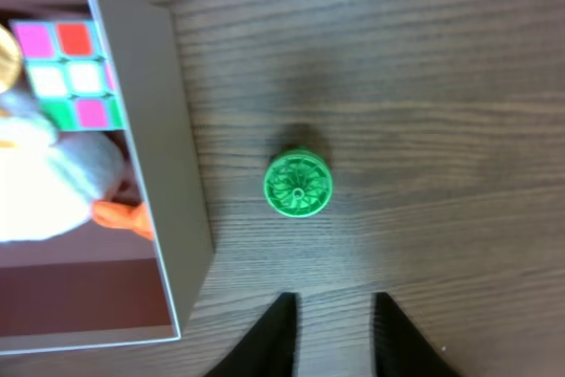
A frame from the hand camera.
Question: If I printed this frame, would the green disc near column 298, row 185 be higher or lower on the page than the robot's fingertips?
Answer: Higher.

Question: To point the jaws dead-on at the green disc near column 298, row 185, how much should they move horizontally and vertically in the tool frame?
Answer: Left 23 millimeters, down 31 millimeters.

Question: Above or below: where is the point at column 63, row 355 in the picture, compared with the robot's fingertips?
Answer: Below.

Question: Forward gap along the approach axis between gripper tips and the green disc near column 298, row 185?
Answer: 153 millimeters.

